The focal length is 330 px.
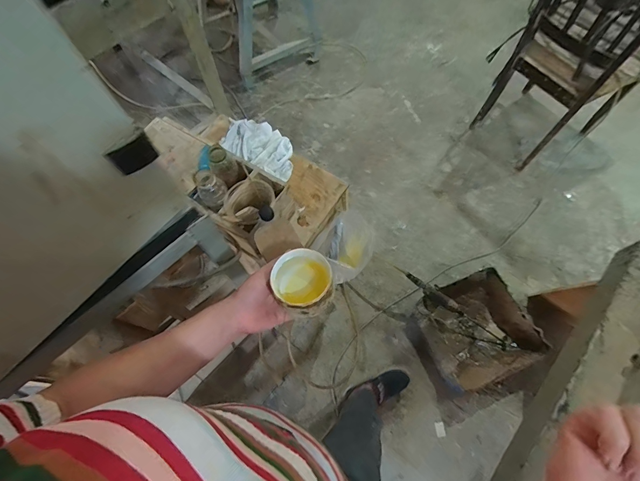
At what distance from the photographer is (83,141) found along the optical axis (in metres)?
0.30

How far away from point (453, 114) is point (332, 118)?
661mm

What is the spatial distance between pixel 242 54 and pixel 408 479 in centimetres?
205.6

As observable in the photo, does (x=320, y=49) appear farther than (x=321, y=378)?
Yes

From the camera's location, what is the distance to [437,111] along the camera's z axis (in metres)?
1.80

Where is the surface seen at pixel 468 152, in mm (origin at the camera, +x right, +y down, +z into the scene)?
(780, -460, 1717)

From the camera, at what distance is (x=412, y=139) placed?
5.755ft

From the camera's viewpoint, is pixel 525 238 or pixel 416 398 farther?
pixel 525 238

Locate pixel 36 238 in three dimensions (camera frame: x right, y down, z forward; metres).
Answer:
(-0.278, -0.002, 0.320)

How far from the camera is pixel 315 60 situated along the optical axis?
1979 mm

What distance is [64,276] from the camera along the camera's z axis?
0.38m

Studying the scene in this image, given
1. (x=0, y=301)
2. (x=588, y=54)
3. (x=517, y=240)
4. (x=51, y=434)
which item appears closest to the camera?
(x=51, y=434)

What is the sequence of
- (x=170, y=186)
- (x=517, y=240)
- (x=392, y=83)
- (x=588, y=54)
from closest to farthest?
1. (x=170, y=186)
2. (x=588, y=54)
3. (x=517, y=240)
4. (x=392, y=83)

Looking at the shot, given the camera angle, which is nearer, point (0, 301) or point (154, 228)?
point (0, 301)

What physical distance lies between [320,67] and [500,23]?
1.18 m

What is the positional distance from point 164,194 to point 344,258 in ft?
2.60

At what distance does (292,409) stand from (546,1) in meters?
1.73

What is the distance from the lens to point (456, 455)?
113.9cm

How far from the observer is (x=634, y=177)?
172.1 centimetres

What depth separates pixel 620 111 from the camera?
1.61 metres

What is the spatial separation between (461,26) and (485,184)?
3.796ft

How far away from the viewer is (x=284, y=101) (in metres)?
1.85

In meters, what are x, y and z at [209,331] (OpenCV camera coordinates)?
(-0.140, 0.115, 0.412)
